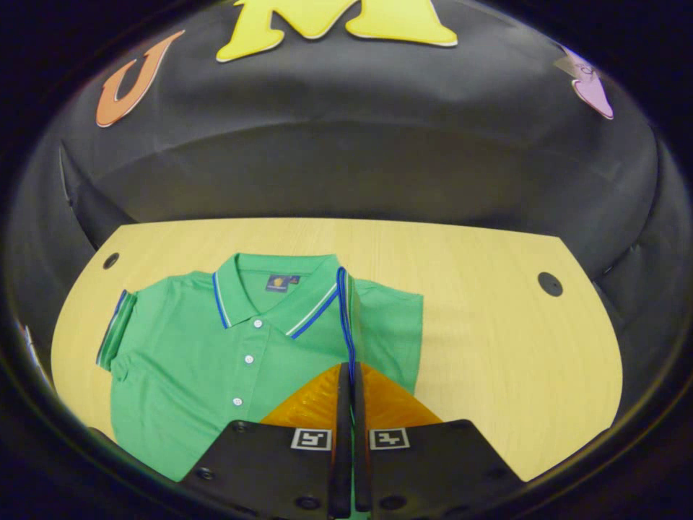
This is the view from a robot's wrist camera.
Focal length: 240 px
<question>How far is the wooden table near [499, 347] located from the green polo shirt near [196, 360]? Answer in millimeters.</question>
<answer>348 mm.</answer>
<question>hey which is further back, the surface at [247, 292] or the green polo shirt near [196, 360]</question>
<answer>The surface at [247, 292].</answer>
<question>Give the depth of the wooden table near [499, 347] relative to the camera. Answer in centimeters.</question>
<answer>21.0 cm.</answer>
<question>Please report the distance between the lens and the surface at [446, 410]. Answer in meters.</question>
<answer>0.161 m.</answer>
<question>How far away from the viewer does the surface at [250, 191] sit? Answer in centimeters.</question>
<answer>38.3 cm.</answer>
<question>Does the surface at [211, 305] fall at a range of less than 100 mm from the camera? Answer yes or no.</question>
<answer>No.</answer>
